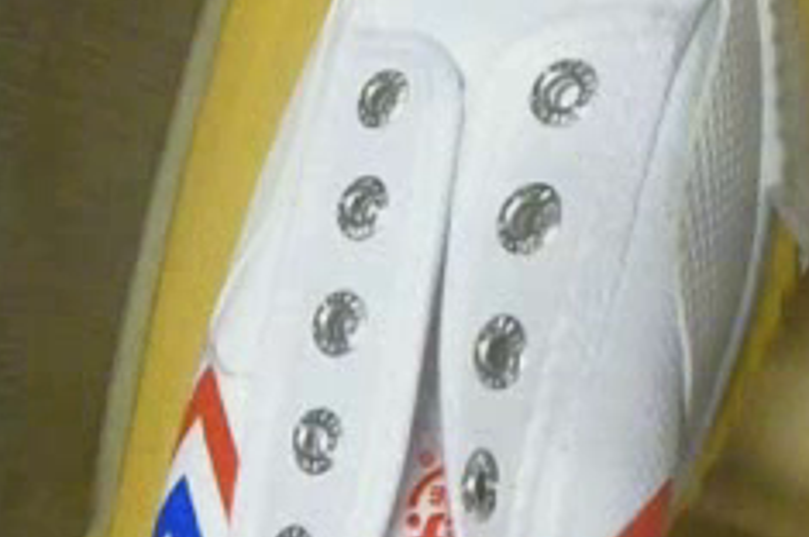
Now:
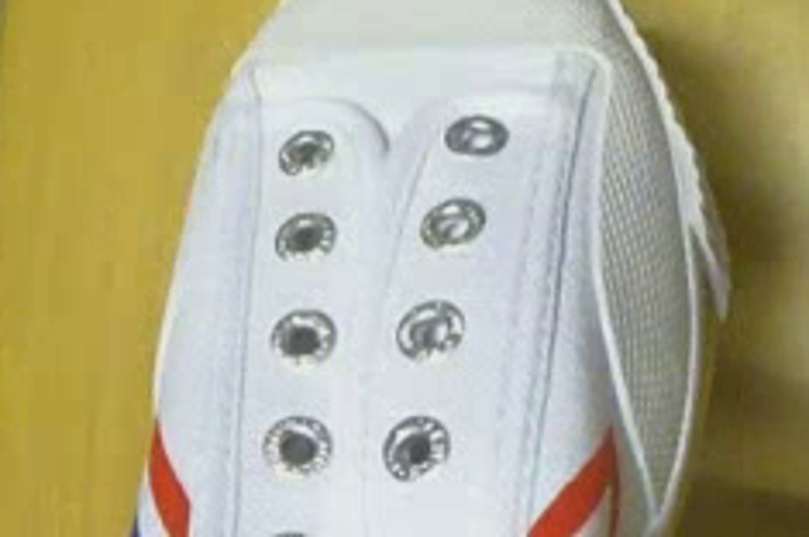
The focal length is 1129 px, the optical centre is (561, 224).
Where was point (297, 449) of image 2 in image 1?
moved
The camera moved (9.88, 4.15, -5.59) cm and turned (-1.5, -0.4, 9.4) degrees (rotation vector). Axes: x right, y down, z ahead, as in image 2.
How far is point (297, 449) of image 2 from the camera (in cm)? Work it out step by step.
Match in image 1: it moved, so can't triangulate
Depth by eye ≈ 14.3 cm
